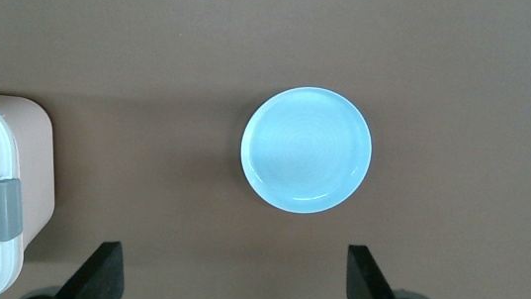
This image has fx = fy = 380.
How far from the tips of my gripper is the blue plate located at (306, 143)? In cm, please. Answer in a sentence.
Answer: Distance from the claw tips to the blue plate is estimated at 39.4 cm.
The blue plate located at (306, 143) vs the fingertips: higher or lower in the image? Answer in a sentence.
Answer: In the image, the blue plate located at (306, 143) appears higher than the fingertips.
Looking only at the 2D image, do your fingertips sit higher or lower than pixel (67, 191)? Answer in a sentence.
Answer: The fingertips are lower in the 2D image.
